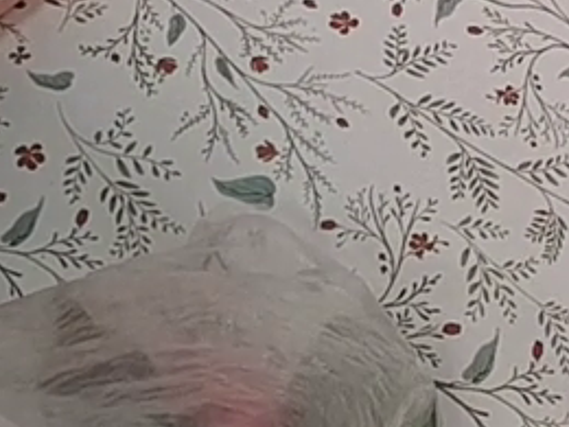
Give me the range from the camera to the surface at (206, 290). Answer in cm. Roughly is fine. -> 36 centimetres
How far away from the viewer does the surface at (427, 290) sit in cm? Roughly is fine. -> 39 centimetres
Say how far the surface at (427, 290) is from the surface at (55, 163). Answer in cm. Roughly is fine. -> 21 centimetres
Distance, the surface at (465, 399) to the surface at (226, 213) in cm? Roughly is fine. -> 16 centimetres
